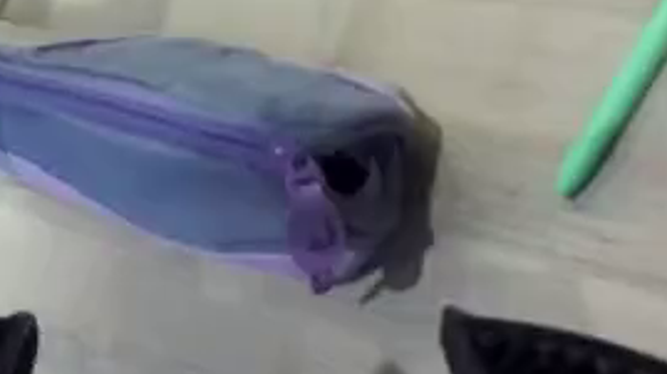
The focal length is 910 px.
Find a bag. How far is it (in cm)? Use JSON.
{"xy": [234, 149], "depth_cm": 28.8}
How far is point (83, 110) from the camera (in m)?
0.312
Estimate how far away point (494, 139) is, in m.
0.338
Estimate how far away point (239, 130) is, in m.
0.286
